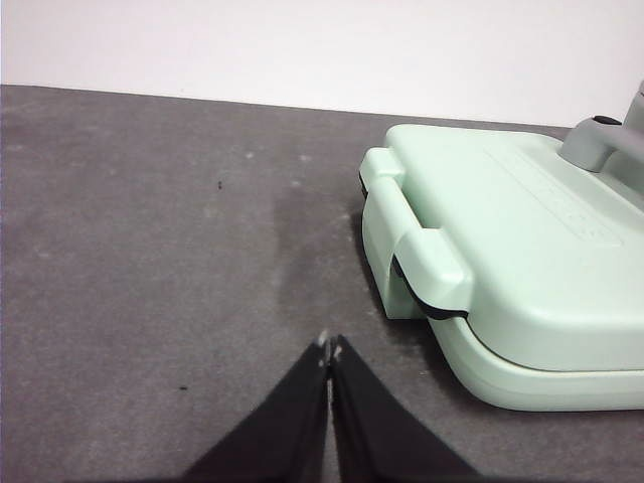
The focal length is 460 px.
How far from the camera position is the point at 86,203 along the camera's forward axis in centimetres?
39.6

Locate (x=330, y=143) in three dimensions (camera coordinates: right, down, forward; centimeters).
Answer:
(0.1, -12.7, 58.8)

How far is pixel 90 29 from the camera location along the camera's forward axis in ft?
1.987

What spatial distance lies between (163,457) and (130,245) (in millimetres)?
185

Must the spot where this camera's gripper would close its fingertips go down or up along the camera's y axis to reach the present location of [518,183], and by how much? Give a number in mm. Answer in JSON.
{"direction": "up", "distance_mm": 70}

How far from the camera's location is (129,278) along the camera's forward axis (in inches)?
12.64

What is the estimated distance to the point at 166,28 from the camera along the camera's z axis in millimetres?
617

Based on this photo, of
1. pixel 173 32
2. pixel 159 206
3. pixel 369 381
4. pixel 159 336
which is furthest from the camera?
pixel 173 32

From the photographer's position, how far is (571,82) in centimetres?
73.6

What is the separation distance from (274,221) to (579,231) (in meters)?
0.240

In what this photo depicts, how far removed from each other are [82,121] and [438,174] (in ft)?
1.484

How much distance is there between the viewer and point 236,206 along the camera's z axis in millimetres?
423

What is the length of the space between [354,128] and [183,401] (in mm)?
489

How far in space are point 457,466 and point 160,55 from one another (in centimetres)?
68.5

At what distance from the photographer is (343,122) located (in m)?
0.666

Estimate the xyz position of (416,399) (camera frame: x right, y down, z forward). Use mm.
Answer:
(49, 90, 262)

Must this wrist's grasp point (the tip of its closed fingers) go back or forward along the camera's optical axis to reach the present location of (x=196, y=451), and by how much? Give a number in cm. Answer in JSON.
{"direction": "forward", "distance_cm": 9.9}

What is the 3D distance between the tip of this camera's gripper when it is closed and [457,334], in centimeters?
13.7

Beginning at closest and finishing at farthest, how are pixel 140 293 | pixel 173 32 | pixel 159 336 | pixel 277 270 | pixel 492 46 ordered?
1. pixel 159 336
2. pixel 140 293
3. pixel 277 270
4. pixel 173 32
5. pixel 492 46

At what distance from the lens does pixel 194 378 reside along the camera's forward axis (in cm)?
25.6

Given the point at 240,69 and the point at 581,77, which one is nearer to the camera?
the point at 240,69

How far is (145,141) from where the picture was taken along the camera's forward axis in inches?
20.62

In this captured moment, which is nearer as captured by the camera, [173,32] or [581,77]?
[173,32]

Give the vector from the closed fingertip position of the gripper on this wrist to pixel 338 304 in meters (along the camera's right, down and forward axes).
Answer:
(0.005, 0.015, 0.200)

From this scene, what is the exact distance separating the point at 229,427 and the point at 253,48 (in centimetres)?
55.4

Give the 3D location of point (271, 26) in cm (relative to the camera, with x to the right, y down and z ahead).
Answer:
(-8.1, -29.7, 63.3)

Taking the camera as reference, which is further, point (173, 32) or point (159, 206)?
point (173, 32)
